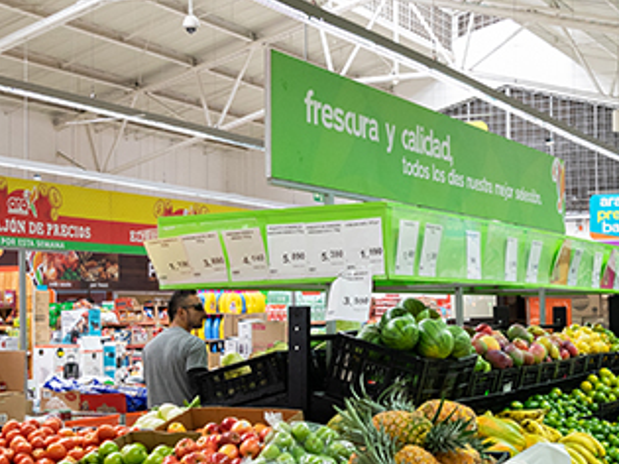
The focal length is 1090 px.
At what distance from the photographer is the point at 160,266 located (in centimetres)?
460

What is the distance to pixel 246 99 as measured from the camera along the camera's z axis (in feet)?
73.6

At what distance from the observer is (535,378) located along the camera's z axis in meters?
5.14

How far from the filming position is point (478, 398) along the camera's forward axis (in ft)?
15.4

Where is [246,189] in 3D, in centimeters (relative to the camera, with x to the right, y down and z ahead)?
(-146, -97, 2626)

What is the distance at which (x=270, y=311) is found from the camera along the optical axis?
12057 millimetres

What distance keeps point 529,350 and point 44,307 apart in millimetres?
9606

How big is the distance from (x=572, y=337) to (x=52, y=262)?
9.15 metres

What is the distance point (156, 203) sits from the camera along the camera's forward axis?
13770 mm

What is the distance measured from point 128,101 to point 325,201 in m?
15.8

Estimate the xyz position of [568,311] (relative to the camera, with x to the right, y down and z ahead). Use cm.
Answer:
(186, 57, 764)

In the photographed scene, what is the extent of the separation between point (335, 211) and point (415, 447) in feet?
4.52

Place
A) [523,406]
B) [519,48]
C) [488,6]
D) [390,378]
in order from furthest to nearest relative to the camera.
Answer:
[519,48] → [488,6] → [523,406] → [390,378]

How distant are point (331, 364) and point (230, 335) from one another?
906 centimetres

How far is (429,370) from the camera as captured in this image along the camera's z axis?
4.02 metres

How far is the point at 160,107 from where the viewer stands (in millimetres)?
20964

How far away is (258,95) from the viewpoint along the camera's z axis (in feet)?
73.6

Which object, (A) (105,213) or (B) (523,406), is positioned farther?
(A) (105,213)

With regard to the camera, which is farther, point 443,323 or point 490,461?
point 443,323

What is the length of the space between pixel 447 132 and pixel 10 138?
15.7 m

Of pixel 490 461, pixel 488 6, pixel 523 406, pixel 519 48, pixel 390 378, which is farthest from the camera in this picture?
pixel 519 48

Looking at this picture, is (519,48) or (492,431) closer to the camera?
(492,431)

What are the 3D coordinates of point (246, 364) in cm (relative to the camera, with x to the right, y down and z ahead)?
(-25, 53, 431)
